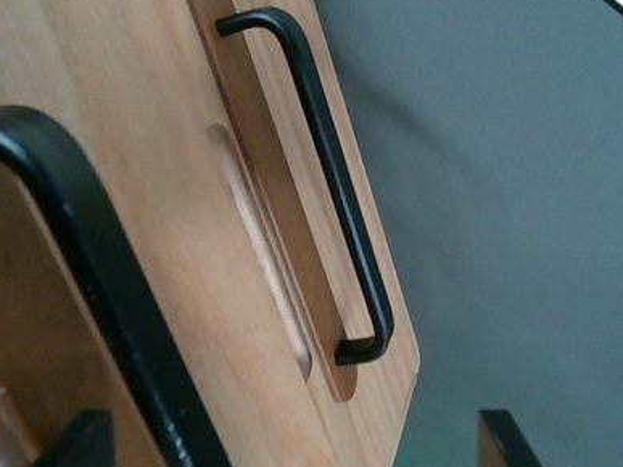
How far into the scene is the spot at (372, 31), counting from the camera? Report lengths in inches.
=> 14in
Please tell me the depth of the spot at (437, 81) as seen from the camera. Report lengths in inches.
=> 14in
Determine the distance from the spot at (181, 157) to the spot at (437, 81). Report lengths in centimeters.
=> 20cm
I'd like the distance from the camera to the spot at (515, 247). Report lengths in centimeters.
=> 39cm
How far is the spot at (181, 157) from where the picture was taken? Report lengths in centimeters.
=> 21cm
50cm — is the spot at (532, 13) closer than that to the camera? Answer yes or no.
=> yes
